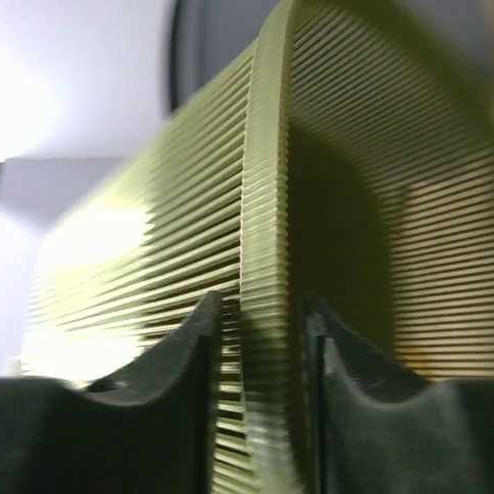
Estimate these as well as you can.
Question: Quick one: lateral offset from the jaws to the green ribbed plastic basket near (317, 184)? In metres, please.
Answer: 0.029 to the right

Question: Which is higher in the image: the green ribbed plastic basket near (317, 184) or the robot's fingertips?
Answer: the green ribbed plastic basket near (317, 184)

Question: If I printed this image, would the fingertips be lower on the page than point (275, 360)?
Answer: no

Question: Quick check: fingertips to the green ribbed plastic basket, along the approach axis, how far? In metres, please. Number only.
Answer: 0.109

